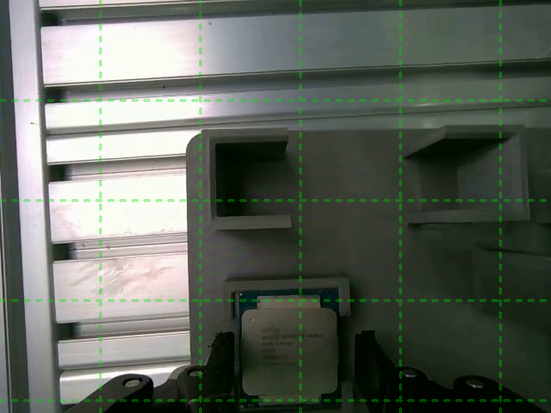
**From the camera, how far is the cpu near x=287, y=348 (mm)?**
150

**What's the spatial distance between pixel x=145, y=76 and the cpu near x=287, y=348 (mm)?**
150

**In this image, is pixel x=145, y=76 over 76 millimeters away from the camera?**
Yes.

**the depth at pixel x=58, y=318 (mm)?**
169

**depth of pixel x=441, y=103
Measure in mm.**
179

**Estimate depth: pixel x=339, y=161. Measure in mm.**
170

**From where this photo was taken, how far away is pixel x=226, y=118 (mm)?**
175

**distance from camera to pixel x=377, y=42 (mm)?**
179

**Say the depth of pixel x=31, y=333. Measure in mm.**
168

